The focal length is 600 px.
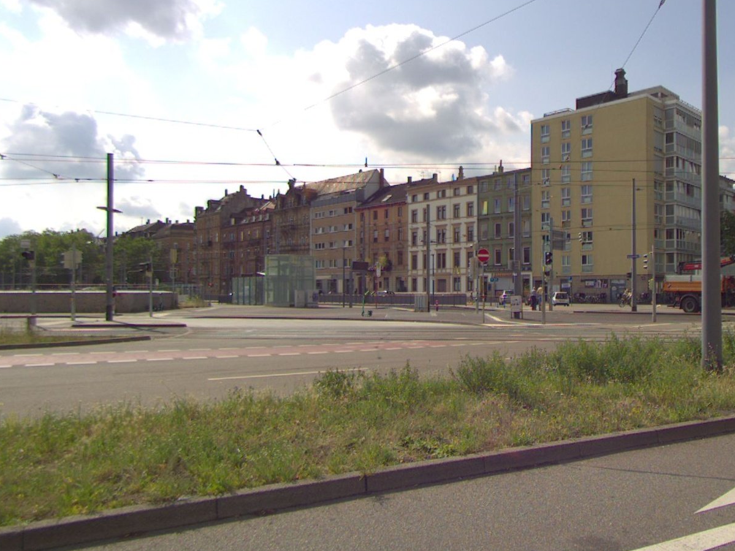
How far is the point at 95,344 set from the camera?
49.9 feet

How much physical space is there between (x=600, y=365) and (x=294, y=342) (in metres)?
8.84

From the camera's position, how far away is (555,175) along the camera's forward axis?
7392 cm

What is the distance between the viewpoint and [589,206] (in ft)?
230

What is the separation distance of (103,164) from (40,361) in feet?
59.4

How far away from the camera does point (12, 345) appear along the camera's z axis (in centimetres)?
1447

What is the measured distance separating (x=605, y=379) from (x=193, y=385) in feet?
19.6

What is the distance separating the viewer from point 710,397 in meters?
6.72

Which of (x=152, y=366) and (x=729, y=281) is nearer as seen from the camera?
(x=152, y=366)

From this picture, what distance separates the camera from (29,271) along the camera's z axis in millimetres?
26509

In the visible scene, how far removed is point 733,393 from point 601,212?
220 feet

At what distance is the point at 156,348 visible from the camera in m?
14.3

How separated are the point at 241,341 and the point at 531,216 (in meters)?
65.7

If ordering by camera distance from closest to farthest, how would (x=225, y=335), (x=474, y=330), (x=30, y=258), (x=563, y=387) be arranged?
(x=563, y=387), (x=225, y=335), (x=474, y=330), (x=30, y=258)

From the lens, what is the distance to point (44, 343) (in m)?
15.2

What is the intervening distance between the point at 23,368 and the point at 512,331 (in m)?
13.4

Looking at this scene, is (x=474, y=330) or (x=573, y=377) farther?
(x=474, y=330)

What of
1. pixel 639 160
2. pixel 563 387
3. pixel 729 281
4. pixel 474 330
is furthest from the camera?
pixel 639 160

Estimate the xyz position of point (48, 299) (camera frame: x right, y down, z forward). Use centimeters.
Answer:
(-2041, 150, 4126)

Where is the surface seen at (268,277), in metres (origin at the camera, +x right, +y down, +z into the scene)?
(-8.21, 0.19, 52.35)

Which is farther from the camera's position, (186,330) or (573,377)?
(186,330)

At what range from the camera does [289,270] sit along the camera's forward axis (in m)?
50.8

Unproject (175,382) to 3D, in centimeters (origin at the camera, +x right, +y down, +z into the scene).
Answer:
(-285, 155, 941)
